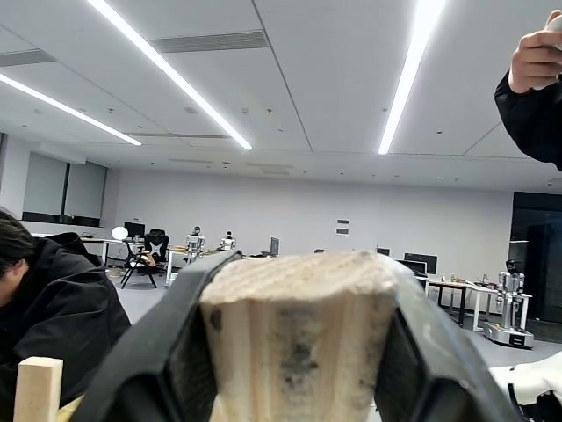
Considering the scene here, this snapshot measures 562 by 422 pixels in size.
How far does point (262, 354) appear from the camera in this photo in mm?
66

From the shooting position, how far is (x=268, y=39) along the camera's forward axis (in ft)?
6.64

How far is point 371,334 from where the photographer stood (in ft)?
0.20

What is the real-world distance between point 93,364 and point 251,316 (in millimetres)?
809

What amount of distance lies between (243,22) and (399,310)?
237.9cm

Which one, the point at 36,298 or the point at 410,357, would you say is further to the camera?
the point at 36,298

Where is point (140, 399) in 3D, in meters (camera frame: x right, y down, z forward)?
(-0.029, 0.033, 0.052)

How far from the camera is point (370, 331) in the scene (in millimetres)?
62

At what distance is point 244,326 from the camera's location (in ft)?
0.21

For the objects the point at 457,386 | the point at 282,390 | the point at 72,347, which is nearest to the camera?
the point at 457,386

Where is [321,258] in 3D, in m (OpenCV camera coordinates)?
(0.009, 0.008, 0.074)

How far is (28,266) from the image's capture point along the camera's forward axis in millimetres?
675

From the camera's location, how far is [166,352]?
5.4 cm

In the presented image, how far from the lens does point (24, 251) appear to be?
2.136ft

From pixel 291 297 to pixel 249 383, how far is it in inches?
1.09

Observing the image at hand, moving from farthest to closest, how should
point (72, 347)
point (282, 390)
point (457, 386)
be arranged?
point (72, 347)
point (282, 390)
point (457, 386)

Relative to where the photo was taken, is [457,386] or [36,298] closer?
[457,386]

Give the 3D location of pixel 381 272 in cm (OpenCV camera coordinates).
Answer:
(2.3, 1.0, 6.5)

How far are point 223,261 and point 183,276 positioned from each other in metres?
0.01

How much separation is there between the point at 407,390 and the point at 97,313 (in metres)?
0.83

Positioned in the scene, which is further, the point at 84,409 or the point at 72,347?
the point at 72,347

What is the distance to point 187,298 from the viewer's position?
66 mm
